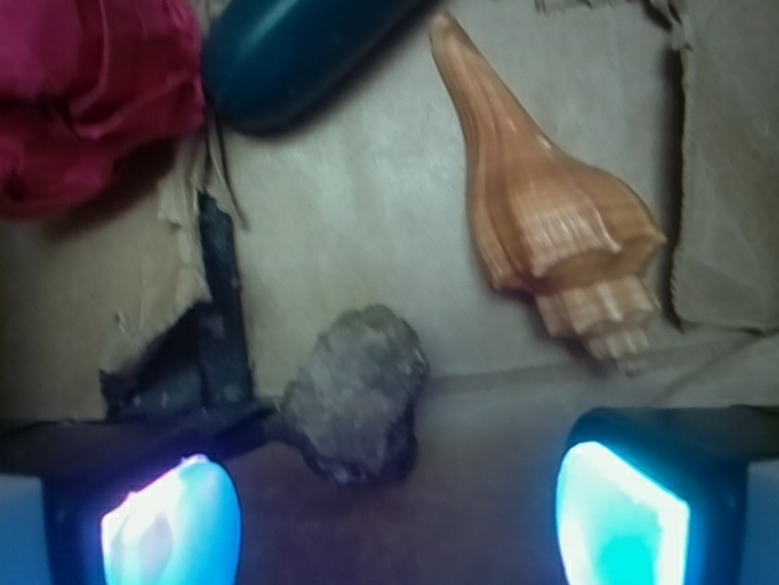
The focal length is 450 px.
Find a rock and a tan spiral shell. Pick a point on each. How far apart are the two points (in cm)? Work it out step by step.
Rock: pixel (347, 411), depth ~ 8.1 cm
Tan spiral shell: pixel (565, 233), depth ~ 8.0 cm
Gap across the image ~ 5.1 cm
Depth gap = 8.1 - 8.0 = 0.1 cm
Straight-line distance = sqrt(gap across the image**2 + depth gap**2) = sqrt(5.1**2 + 0.1**2) = 5.1 cm
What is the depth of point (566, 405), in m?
0.108
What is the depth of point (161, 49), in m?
0.076
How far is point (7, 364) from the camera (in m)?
0.107
